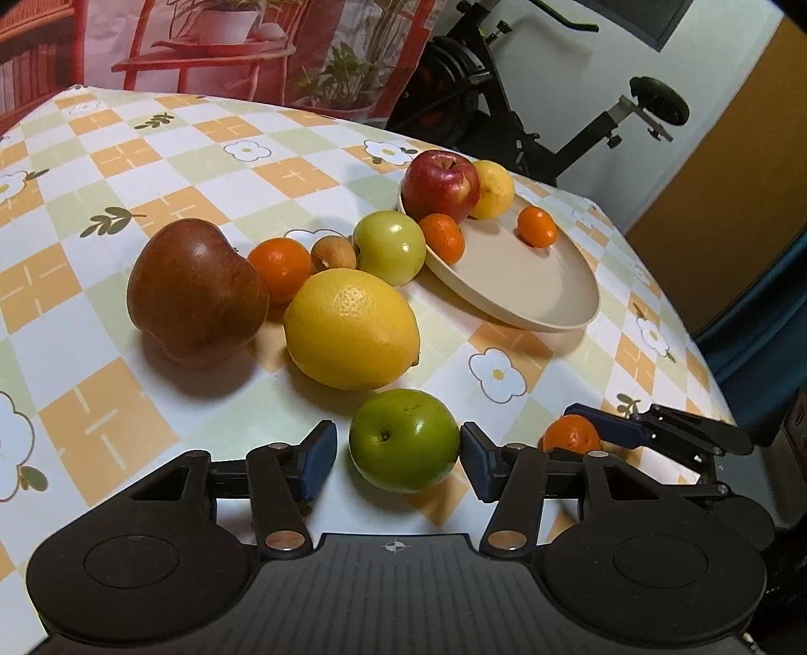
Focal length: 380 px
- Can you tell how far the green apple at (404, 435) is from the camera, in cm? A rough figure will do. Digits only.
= 13
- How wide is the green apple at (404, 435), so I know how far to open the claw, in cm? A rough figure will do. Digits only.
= 4
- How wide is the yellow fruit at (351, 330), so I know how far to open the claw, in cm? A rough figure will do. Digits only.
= 6
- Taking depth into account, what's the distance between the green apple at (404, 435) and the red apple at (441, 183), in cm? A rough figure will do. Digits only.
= 19
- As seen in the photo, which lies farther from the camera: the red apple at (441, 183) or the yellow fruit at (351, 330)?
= red apple
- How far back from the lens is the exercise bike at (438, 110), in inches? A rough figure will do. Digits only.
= 45
